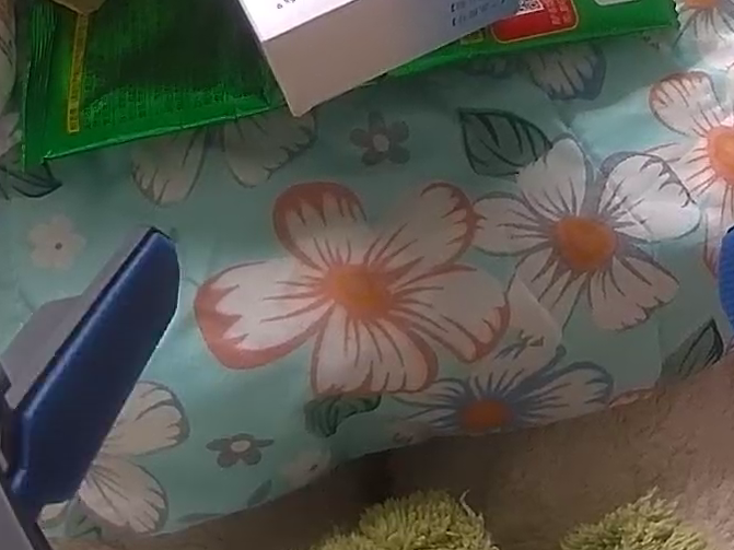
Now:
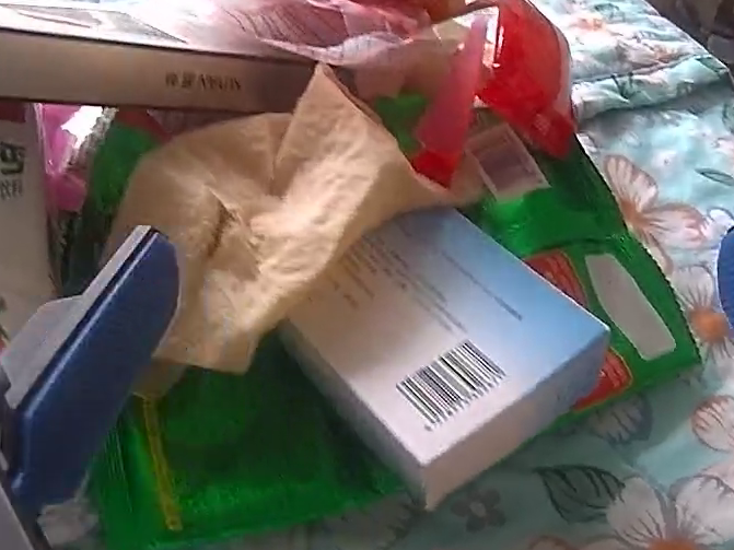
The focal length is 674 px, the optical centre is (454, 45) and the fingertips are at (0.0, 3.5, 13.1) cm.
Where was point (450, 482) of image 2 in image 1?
[317, 83]
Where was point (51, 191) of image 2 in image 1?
out of view
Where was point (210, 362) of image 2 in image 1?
out of view
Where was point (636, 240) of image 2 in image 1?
out of view
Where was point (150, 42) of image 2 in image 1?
out of view
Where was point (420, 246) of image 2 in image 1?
out of view
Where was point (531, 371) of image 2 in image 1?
out of view
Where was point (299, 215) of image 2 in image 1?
out of view
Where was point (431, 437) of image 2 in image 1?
[279, 16]
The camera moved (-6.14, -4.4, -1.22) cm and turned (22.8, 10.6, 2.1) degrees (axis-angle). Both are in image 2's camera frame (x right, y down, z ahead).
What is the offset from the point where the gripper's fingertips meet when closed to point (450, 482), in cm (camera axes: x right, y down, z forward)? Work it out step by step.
In image 1: (317, 83)
Lens distortion: large, but it mostly cancels out here
Without the rotation = (317, 83) rotated by (-22.8, -10.6, -2.1) degrees = (161, 396)
Disparity in x = 161 - 450 = -289 px
Pixels from centre = 161 - 454 = -293 px
Depth = (focal length * move right - pixels from centre * move ahead) / disparity = (674 * (-6.14) - (-293) * (-1.22)) / (-289) = (-4138.36 - 357.46) / (-289) = -4495.82 / (-289) = 15.6 cm
Right of the camera ~ -0.1 cm
Down from the camera ~ 12.0 cm
From the fingertips = (right, down, depth) - fingertips = (-0.1, 12.0, 15.6) - (0.0, 3.5, 13.1) = (-0.1, 8.5, 2.5) cm
Between the fingers? no
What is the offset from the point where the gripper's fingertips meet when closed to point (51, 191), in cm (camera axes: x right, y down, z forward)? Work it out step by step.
In image 1: out of view, so can't triangulate
Estimated depth ~ 21.6 cm
Right of the camera ~ -15.1 cm
Down from the camera ~ 5.5 cm
From the fingertips = (right, down, depth) - fingertips = (-15.1, 5.5, 21.6) - (0.0, 3.5, 13.1) = (-15.1, 2.0, 8.5) cm
Between the fingers? no
